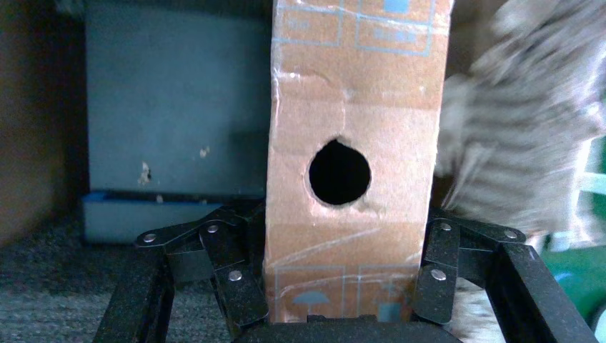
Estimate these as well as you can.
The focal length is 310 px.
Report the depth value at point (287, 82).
around 9 centimetres
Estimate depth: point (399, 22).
around 9 centimetres
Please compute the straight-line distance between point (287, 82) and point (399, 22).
around 4 centimetres
